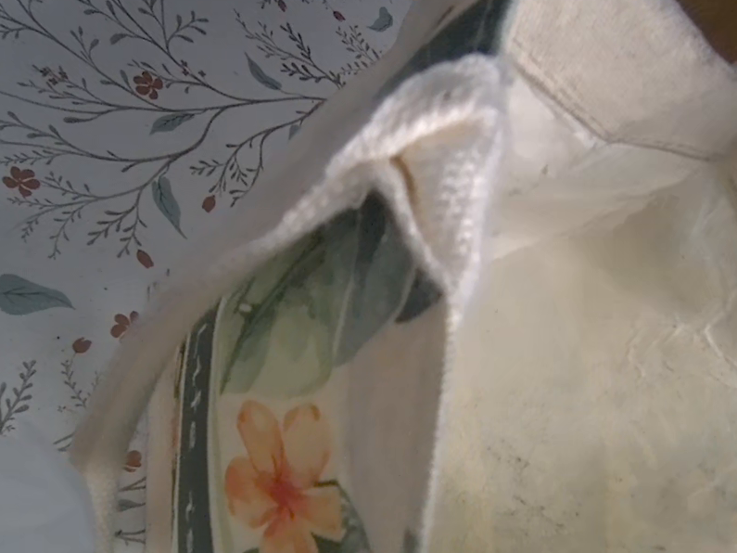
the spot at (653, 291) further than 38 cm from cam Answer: No.
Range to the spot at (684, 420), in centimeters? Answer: 21.8 cm.
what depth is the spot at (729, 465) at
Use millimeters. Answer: 210 mm.
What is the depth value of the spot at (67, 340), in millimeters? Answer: 289 mm.
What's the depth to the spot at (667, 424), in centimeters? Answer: 22.0 cm.
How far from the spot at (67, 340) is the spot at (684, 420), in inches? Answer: 10.4 in.
